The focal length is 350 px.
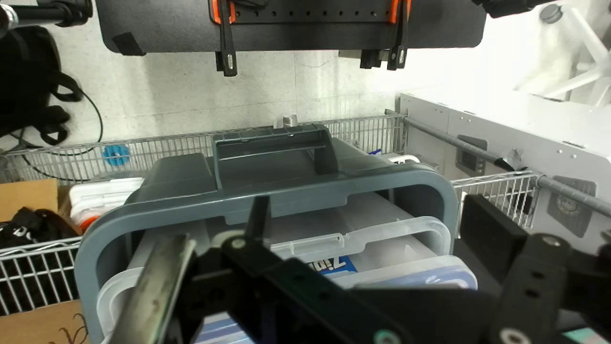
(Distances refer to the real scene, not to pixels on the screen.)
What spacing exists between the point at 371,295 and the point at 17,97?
1299 mm

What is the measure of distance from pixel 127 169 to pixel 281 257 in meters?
1.08

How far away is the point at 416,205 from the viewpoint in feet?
1.47

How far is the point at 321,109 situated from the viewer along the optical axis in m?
1.37

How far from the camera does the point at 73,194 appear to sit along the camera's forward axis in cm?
100.8

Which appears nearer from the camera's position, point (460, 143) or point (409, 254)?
point (409, 254)

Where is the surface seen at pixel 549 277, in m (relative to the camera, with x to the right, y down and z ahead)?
(0.063, 0.027, 0.091)

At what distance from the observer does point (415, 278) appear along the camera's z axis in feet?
1.17

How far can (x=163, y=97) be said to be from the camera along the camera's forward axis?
3.999 ft

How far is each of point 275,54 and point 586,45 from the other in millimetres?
1371

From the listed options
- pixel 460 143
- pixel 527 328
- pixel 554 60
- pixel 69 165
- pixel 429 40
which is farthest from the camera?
pixel 554 60

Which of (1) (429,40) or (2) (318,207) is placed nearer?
(2) (318,207)

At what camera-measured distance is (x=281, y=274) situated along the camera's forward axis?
91 millimetres

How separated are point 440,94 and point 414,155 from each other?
246mm

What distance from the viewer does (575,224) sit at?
0.78 m

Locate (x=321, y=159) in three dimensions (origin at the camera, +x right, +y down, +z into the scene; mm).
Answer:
(20, -15, 427)

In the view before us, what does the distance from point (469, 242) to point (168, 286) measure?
12.4cm

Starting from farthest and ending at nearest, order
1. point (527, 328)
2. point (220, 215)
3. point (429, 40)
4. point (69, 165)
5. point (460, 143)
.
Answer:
point (69, 165) > point (460, 143) > point (429, 40) > point (220, 215) > point (527, 328)

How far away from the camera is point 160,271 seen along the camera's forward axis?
0.10 metres

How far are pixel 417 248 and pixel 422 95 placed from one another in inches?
40.40

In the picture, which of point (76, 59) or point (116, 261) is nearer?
point (116, 261)

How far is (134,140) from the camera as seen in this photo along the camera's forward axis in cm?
122.1

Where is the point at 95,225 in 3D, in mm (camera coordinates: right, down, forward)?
(-192, 49, 322)
